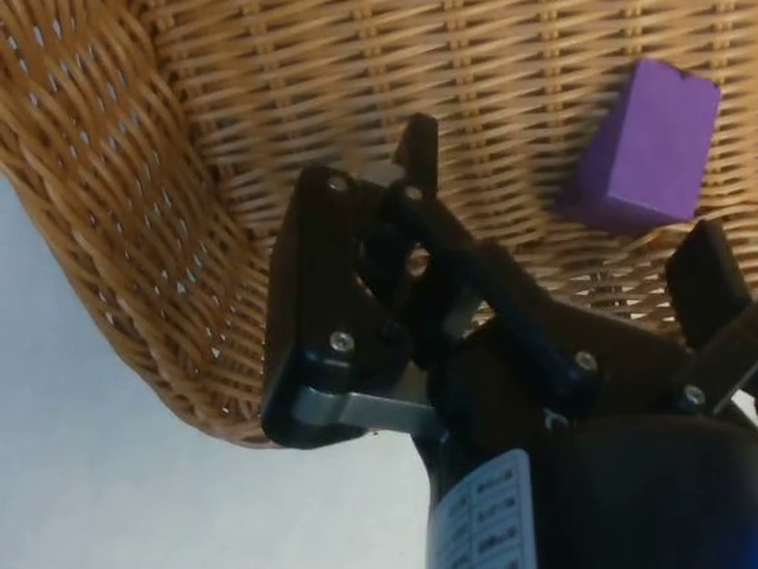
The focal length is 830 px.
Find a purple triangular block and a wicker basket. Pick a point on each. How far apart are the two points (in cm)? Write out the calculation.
Purple triangular block: pixel (646, 146), depth ~ 24.9 cm
Wicker basket: pixel (164, 242), depth ~ 25.1 cm
Offset across the image ~ 14.8 cm
Depth offset = 25.1 - 24.9 = 0.2 cm
Total distance = sqrt(offset across the image**2 + depth offset**2) = sqrt(14.8**2 + 0.2**2) = 14.8 cm
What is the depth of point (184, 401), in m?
0.267
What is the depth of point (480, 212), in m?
0.280
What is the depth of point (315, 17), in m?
0.241
